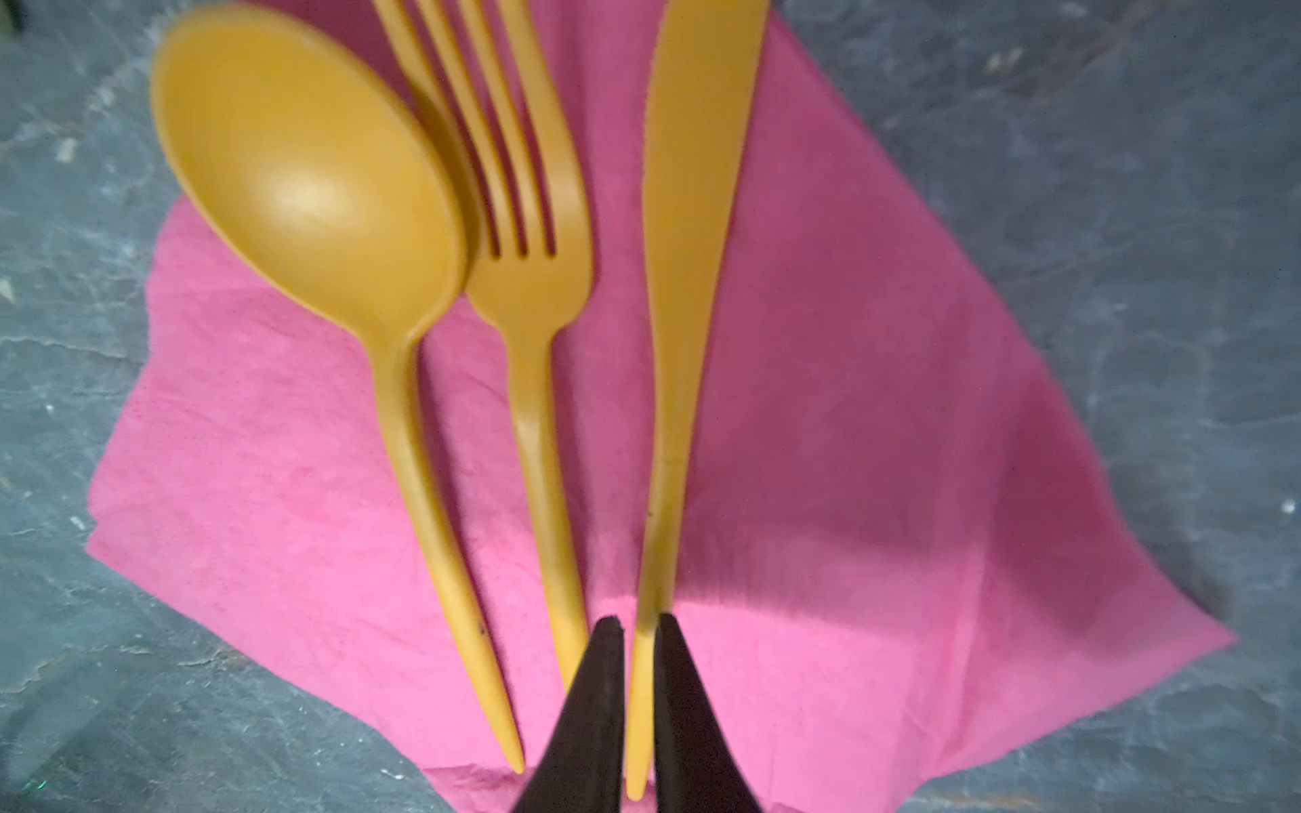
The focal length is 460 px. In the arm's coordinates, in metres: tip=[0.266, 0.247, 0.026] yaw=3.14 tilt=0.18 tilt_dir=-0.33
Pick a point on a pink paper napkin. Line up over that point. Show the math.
Pink paper napkin: pixel (923, 597)
Going straight down, the gripper lands at: (638, 625)
Error right in the image ≈ 0.057 m
Error up in the image ≈ 0.012 m
Image right, in the arm's axes = (cos(yaw), sin(yaw)) = (cos(3.14), sin(3.14)) = (-1.000, 0.002)
Image up, in the arm's axes = (-sin(yaw), cos(yaw)) = (-0.002, -1.000)
Move = error right × image right + error up × image up = 0.057 × (-1.000, 0.002) + 0.012 × (-0.002, -1.000) = (-0.057, -0.012) m
Target = tip + move = (0.266, 0.247) + (-0.057, -0.012) = (0.209, 0.235) m
Length of the move = √((-0.057)² + (-0.012)²) = 0.058 m
Lined up to begin with (within 0.02 m)? 0.058 ≥ 0.02, so no
